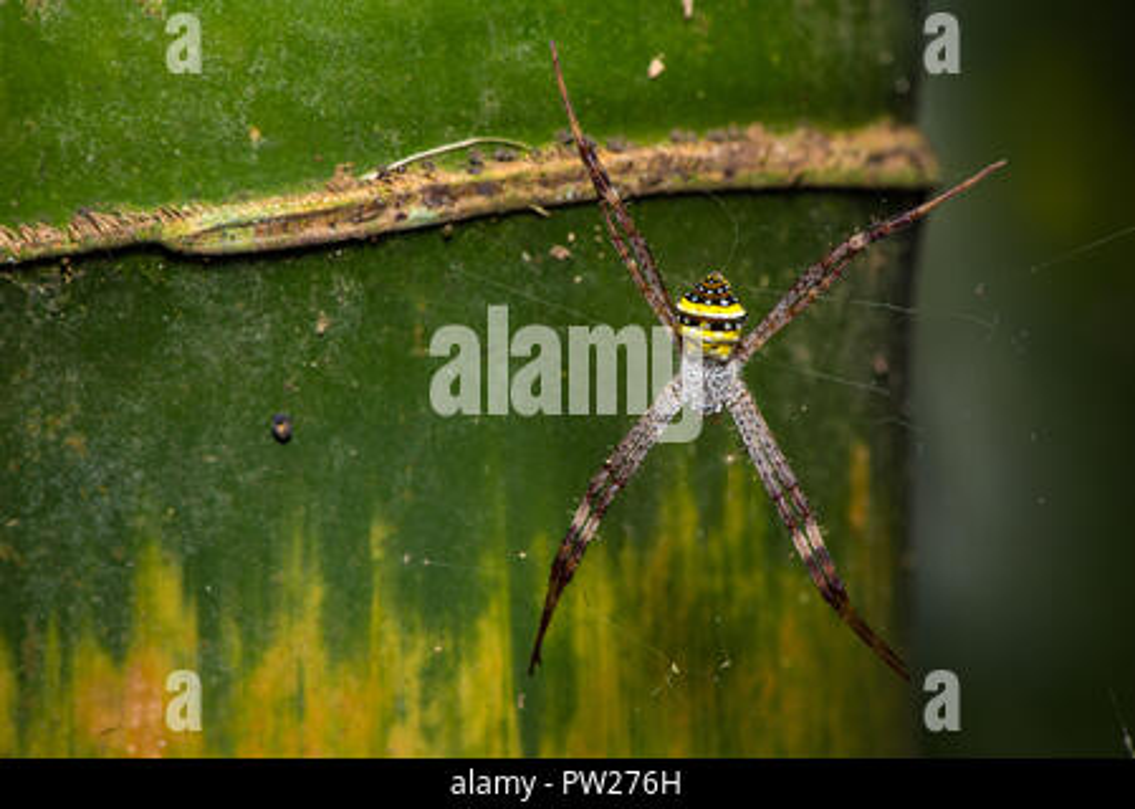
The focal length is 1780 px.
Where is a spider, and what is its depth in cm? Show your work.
Position in the image: (716, 388)
Edge pixels: (554, 44), (883, 661)
Size in pixels = √((883 − 554)² + (661 − 44)²) = 699 px
True size ≈ 4.7 cm
Depth = focal length × true size / size in pixels = 1780 × 4.7 / 699 = 12.0 cm
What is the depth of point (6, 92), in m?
0.104
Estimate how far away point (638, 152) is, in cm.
11.4
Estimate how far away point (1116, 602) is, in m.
0.157
